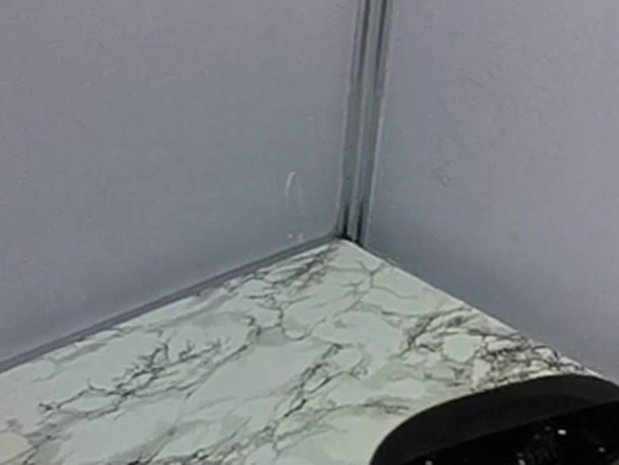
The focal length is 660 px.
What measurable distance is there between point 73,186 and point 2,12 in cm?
19.0

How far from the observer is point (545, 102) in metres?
0.69

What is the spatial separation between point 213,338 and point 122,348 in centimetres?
9.7

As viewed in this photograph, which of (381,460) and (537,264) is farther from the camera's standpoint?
(537,264)

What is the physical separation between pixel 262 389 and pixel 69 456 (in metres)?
0.19

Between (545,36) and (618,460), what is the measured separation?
641mm

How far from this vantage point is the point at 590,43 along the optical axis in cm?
62.7

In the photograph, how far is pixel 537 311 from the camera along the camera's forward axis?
29.71 inches

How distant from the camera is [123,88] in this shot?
25.34 inches

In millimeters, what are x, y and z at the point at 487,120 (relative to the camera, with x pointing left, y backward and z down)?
(-205, -748, -134)

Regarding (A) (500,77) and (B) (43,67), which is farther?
(A) (500,77)

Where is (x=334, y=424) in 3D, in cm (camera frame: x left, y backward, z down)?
(-2.1, -56.4, 16.9)

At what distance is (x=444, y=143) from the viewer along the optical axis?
807 millimetres

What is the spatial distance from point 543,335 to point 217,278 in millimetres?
400

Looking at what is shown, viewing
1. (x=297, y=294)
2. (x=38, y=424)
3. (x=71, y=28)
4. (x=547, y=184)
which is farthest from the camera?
(x=297, y=294)

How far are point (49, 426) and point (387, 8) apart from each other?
2.037ft

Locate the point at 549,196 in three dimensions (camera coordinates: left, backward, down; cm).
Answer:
(-26.9, -71.0, -4.5)

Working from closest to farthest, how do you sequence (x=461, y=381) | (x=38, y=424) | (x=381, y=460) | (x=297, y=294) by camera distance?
(x=381, y=460)
(x=38, y=424)
(x=461, y=381)
(x=297, y=294)

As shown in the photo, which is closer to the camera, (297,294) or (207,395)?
(207,395)

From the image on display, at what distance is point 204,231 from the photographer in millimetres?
778

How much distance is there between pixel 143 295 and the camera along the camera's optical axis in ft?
2.44

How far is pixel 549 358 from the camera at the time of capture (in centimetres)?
66.4

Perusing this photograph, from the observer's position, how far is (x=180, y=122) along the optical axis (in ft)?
2.31
